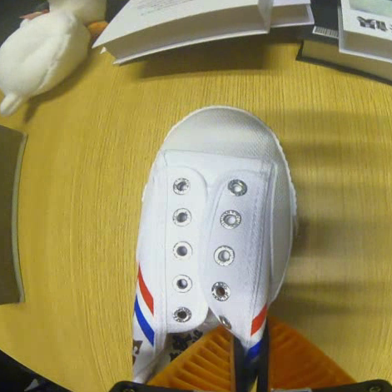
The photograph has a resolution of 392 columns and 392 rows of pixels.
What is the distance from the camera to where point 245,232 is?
11.9cm

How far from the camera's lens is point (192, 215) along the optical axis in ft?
0.430

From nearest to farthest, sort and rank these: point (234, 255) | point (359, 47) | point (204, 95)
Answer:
point (234, 255) < point (359, 47) < point (204, 95)

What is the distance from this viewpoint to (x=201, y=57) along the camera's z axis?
28.5cm

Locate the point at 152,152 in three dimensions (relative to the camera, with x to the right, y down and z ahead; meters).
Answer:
(-0.046, -0.051, 0.278)

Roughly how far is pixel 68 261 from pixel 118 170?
138mm

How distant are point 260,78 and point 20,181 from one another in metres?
0.367

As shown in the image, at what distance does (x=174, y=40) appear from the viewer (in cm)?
21.3

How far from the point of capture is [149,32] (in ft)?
0.666

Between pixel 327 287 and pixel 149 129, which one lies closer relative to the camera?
pixel 327 287

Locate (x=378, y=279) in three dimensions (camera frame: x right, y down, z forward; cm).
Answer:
(15.1, 8.2, 18.3)

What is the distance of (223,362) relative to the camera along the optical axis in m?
0.091

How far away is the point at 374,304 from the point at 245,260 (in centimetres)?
16.2

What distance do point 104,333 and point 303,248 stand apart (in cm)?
24.3

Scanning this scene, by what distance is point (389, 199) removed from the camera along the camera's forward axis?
192 millimetres

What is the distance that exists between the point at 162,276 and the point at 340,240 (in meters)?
0.155

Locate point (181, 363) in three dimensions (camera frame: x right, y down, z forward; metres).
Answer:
(-0.009, 0.075, 0.090)

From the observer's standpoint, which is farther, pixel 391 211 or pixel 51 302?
pixel 51 302

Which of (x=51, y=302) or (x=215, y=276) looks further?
(x=51, y=302)

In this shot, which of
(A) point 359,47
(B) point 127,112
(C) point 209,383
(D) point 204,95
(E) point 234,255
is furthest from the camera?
(B) point 127,112

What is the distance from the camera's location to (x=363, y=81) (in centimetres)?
21.7

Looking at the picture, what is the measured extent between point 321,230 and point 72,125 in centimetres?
33.5

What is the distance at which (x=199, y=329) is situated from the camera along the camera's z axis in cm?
12.3
